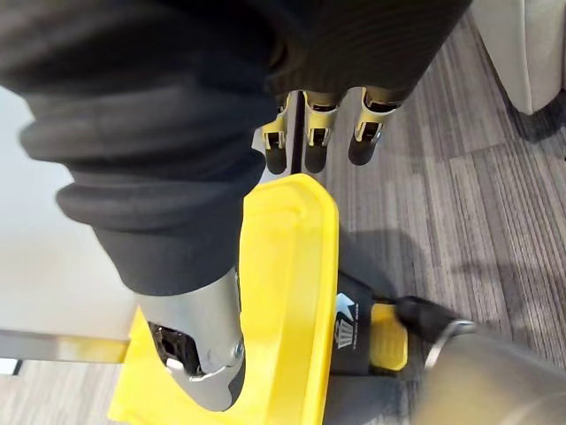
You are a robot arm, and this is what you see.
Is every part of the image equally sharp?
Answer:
No, some parts, such as the object at the bottom right, look blurry.
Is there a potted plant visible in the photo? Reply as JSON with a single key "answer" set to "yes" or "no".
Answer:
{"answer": "no"}
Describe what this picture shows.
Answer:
A robot hand with metallic, dark-tipped fingers and a dark sleeve is close to a bright yellow plastic object above a grey, streaked floor.
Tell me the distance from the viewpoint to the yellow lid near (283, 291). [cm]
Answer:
Estimated at 27.7 centimetres.
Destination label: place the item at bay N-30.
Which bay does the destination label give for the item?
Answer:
The label gives bay N-30.
